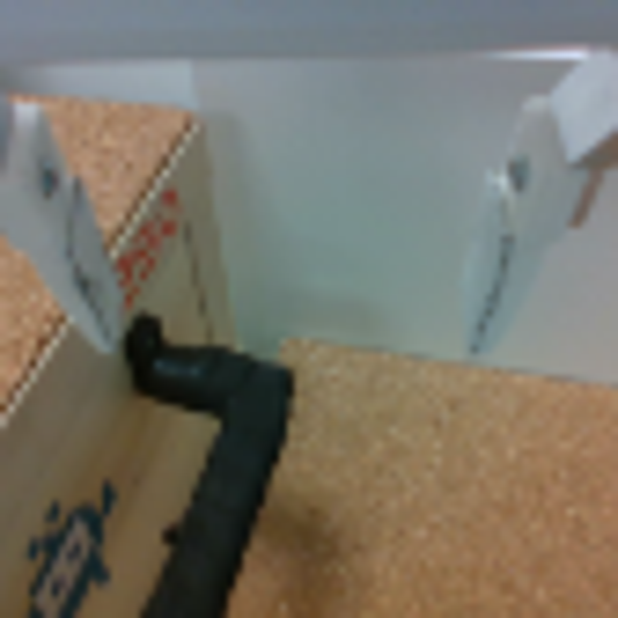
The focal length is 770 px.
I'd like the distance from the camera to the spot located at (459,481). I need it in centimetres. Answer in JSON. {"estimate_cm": 49.3}
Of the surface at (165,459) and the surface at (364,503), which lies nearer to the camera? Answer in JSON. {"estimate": "surface at (165,459)"}
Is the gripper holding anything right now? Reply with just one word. No
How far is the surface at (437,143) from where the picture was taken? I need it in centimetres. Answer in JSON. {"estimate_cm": 45.3}
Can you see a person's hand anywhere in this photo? No, there is no hand in view.
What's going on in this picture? A gripper's two pale, open fingers hang over a speckled tan, cork-like scene with a bent black object beside a wooden-looking panel that has red and dark blue markings.
